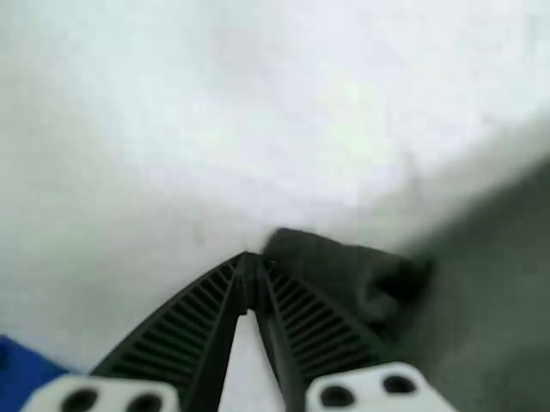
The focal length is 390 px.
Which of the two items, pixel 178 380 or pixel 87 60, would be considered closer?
pixel 178 380

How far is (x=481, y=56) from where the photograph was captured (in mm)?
102

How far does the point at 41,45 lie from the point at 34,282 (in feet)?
0.250

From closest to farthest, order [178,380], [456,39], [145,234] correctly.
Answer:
[178,380], [456,39], [145,234]

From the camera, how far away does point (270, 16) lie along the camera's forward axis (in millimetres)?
104

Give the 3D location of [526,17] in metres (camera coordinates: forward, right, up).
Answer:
(0.099, 0.064, 0.048)

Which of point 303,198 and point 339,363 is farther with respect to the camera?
point 303,198

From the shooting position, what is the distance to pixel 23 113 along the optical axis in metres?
0.117

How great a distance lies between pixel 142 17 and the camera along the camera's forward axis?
107 mm

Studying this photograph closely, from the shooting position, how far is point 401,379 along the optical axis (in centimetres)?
7.7

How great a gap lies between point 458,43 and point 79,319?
5.70 inches

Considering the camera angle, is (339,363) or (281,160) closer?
(339,363)

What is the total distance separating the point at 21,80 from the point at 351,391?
12.2 centimetres

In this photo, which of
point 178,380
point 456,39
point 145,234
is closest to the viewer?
point 178,380

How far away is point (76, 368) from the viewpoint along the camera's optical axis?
139 mm

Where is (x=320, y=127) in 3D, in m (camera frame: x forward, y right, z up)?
(0.110, 0.013, 0.022)

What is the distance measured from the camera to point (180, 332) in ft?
0.304

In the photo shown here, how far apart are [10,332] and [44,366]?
0.018m

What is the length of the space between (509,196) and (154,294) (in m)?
0.113

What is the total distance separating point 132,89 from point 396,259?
3.66 inches

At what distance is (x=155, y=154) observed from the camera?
4.59 inches

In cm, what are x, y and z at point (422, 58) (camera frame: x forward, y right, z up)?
(10.3, 3.9, 3.9)

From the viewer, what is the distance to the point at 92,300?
0.433 feet
